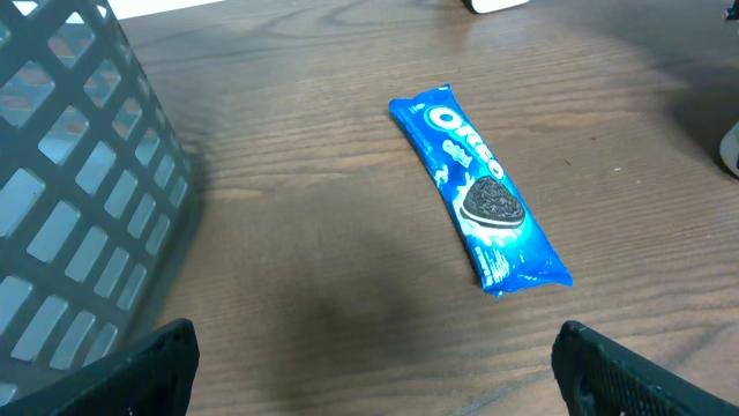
1. How far forward is the cookie wrapper at x=516, y=261, measured from the fingertips along where the gripper points?
A) 7 centimeters
B) 13 centimeters
B
2. Lateral shift needed to align the end effector with the cookie wrapper at x=516, y=261?
A) 9 centimeters right
B) 9 centimeters left
A
